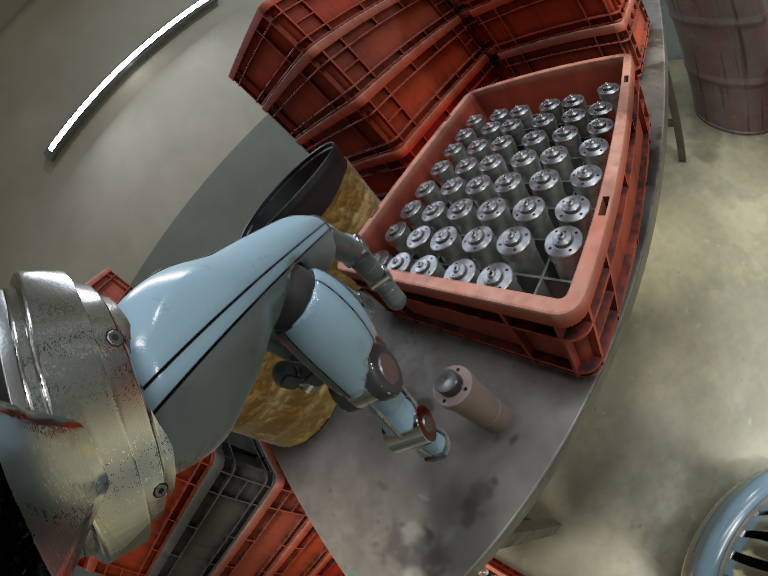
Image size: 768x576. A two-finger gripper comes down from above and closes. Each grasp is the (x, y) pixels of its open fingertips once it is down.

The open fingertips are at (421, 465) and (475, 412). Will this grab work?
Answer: No

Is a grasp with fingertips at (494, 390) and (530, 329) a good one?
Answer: No

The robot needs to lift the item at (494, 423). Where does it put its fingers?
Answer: [[444, 424], [487, 368]]

